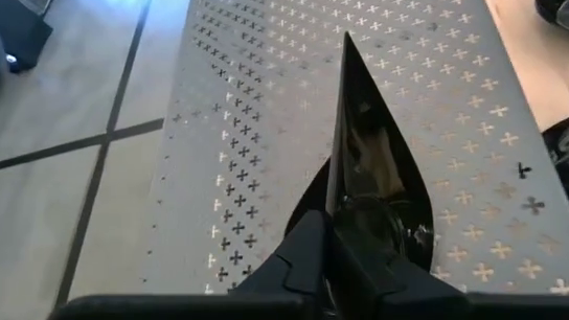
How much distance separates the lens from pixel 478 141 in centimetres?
15.1

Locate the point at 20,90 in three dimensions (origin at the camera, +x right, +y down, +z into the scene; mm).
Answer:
(-1965, -517, 2571)

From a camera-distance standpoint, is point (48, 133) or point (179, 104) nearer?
point (179, 104)

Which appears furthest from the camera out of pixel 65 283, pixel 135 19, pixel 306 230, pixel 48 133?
pixel 135 19

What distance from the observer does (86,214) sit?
1661 mm

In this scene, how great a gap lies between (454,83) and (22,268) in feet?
6.893

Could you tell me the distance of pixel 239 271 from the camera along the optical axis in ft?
0.552

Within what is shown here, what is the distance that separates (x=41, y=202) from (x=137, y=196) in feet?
2.275

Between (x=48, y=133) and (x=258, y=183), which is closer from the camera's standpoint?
(x=258, y=183)

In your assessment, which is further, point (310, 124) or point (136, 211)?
point (136, 211)

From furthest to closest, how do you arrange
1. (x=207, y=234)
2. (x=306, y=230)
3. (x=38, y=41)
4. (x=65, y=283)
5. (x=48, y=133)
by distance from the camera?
(x=38, y=41), (x=48, y=133), (x=65, y=283), (x=207, y=234), (x=306, y=230)

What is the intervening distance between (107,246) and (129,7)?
1828 mm

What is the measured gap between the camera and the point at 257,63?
23.5 centimetres

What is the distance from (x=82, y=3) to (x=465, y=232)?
3518 millimetres

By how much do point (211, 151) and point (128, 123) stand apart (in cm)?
184.8

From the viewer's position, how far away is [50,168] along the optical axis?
196.1 cm

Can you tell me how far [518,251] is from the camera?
125 mm

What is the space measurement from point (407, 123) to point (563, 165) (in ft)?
0.472

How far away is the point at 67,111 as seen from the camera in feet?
7.154

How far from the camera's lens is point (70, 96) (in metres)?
2.247

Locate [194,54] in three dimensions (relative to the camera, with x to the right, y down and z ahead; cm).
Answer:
(-7.1, -8.2, 26.9)

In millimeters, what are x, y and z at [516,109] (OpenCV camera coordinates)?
(106, -23, 151)

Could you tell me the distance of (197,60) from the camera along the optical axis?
0.264m
